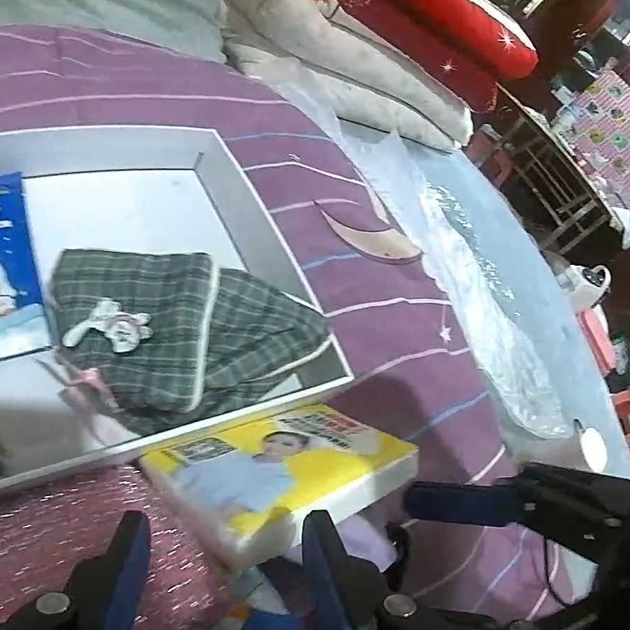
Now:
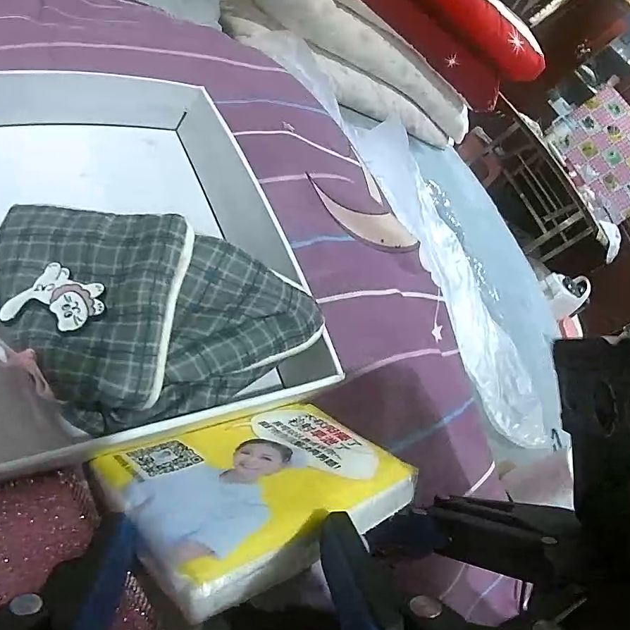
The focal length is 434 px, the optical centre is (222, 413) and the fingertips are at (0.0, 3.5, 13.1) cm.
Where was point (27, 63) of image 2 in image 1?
[57, 117]
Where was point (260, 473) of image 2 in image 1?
[284, 455]
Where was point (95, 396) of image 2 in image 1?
[149, 402]
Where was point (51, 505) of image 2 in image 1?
[115, 490]
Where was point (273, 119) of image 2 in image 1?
[280, 151]
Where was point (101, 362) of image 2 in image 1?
[152, 375]
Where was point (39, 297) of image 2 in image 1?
[96, 326]
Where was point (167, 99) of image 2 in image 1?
[184, 143]
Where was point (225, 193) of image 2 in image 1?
[241, 225]
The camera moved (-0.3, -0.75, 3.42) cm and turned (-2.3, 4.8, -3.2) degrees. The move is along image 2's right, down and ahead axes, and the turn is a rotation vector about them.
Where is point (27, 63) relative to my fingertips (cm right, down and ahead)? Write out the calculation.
Same point in image 1: (57, 117)
Lens distortion: too large to triangulate
Depth ≈ 16.5 cm
Right of the camera ≈ -10.9 cm
Down from the camera ≈ -19.6 cm
From the fingertips = (right, down, depth) - fingertips = (-10.9, -19.6, 16.5) - (0.0, 3.5, 13.1) = (-10.9, -23.1, 3.4) cm
Between the fingers? no
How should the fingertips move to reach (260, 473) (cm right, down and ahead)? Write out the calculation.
Same point in image 1: (284, 455)
Lens distortion: small
Corrected for the turn = (284, 455) rotated by (2.3, -4.8, 3.2) degrees = (245, 440)
Disparity in y = 440 - 473 = -33 px
Pixels from centre = 440 - 413 = 27 px
Depth = (focal length · move down - pixels from centre · move ahead) / disparity = (434 · (-0.75) - 27 · 3.42) / (-33) = (-325.5 - 92.34) / (-33) = -417.84 / (-33) = 12.7 cm
Right of the camera = (x - centre x) · depth / focal length = (260 - 222) · 12.7 / 434 = 1.1 cm
Down from the camera = (y - centre y) · depth / focal length = (473 - 413) · 12.7 / 434 = 1.8 cm
From the fingertips = (right, down, depth) - fingertips = (1.1, 1.8, 12.7) - (0.0, 3.5, 13.1) = (1.1, -1.7, -0.4) cm
Between the fingers? maybe
